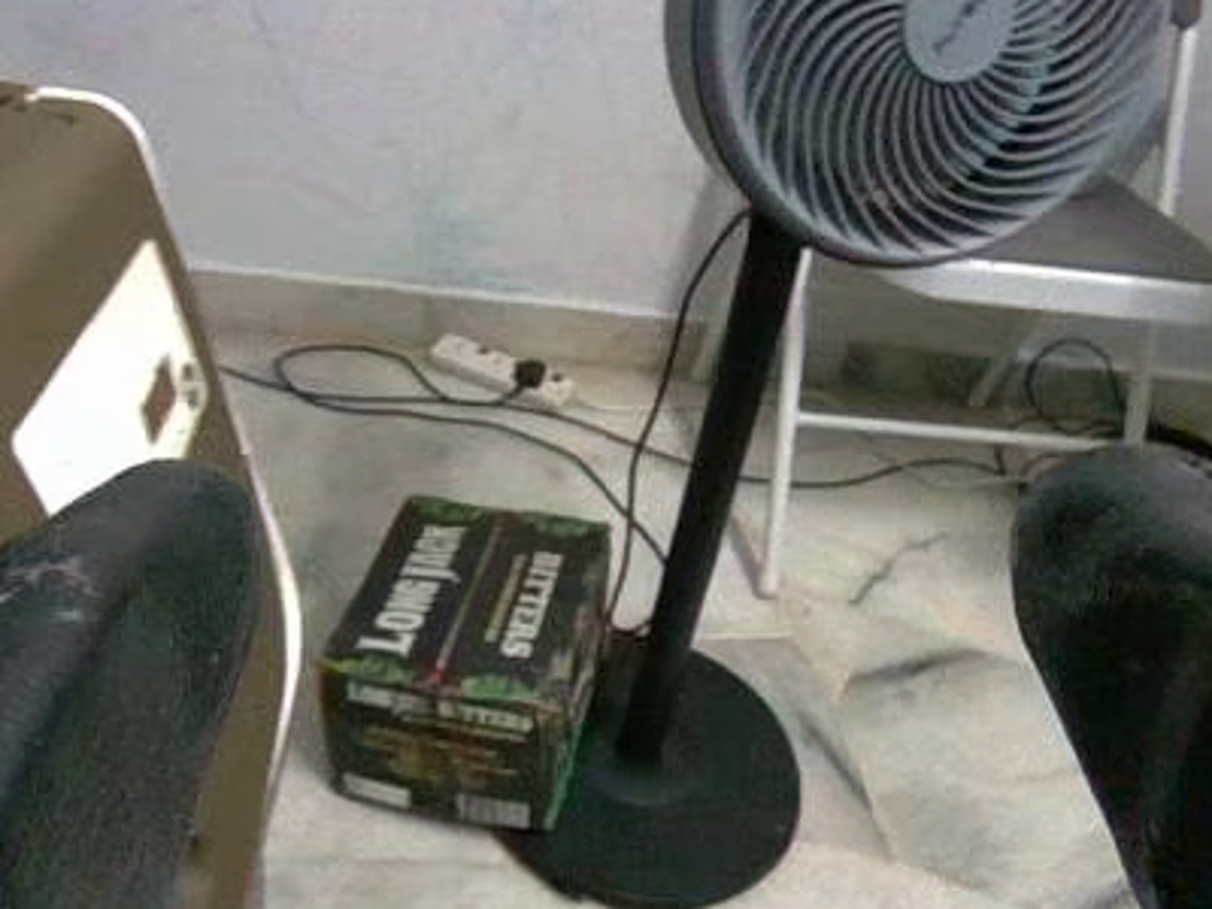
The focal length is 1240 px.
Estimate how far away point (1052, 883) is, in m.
1.028
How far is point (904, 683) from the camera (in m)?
1.188
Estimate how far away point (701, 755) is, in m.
1.049
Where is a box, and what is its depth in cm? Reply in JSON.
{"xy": [459, 665], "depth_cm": 92.0}
